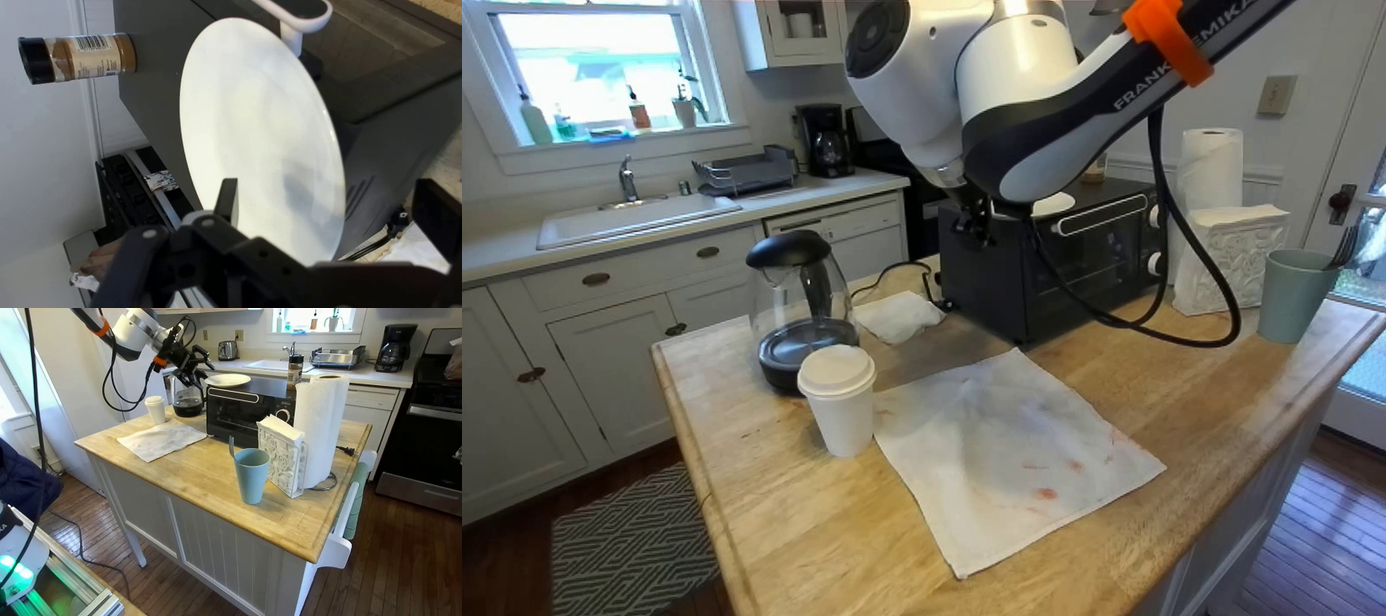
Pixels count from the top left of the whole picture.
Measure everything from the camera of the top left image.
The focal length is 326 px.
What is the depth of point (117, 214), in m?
1.65
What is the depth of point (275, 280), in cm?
8.1
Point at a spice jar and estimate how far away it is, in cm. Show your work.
Location: (90, 56)
Edges: (76, 36), (78, 79)
Apparent span = √((78 − 76)² + (79 − 36)²) = 43 px
Physical span ≈ 4.3 cm
Distance = focal length × physical span / apparent span = 326 × 4.3 / 43 = 32.6 cm
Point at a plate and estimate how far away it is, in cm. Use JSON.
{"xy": [258, 111], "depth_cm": 18.6}
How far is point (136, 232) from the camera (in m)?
0.11
